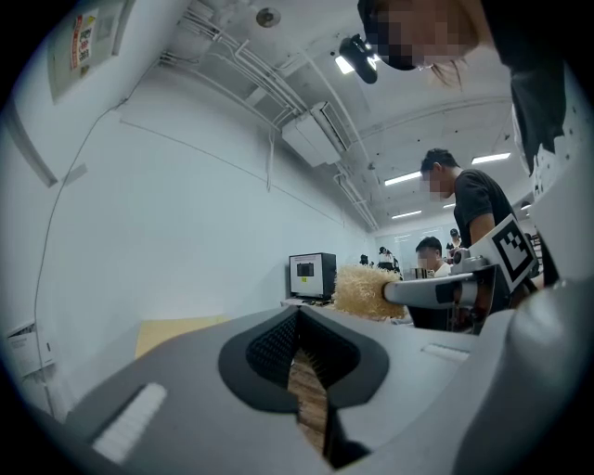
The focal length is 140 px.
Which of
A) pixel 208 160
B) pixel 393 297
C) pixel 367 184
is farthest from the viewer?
pixel 367 184

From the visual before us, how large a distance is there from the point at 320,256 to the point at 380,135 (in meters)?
3.275

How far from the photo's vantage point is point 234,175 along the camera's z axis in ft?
4.347

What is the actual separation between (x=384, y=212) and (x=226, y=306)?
23.619ft

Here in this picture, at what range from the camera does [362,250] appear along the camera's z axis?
5125 mm

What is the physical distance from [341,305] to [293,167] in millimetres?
2533

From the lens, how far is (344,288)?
0.528ft

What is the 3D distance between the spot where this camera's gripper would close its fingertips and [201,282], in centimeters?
112.1

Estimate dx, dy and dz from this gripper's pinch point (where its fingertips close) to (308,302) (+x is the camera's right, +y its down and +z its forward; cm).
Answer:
(10.4, 56.5, 113.0)

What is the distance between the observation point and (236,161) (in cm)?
136.9

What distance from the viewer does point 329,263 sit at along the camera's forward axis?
1.466 m

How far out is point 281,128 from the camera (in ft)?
6.146

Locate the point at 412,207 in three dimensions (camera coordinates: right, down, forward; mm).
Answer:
(5202, -1343, 5177)

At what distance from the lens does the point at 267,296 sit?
4.509 feet

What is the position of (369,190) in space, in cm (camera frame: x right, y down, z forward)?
(280.7, -179.0, 488.0)

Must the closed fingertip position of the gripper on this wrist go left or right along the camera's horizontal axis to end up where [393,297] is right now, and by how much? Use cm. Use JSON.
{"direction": "right", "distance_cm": 9.5}

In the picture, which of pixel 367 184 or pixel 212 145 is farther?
pixel 367 184

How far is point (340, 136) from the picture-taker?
1.846 m

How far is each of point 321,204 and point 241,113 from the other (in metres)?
2.187

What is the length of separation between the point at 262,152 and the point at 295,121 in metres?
0.700

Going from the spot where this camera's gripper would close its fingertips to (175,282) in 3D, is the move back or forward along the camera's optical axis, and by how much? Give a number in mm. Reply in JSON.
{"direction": "forward", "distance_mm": 656}

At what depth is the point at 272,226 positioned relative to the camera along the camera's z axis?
1.637 metres

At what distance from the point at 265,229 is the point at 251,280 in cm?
58.1

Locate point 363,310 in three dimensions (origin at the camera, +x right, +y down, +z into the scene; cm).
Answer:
(7.8, 8.5, 14.3)

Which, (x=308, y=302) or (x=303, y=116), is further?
(x=303, y=116)

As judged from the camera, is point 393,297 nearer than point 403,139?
Yes

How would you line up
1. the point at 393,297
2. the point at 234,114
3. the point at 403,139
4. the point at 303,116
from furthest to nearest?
the point at 403,139, the point at 303,116, the point at 234,114, the point at 393,297
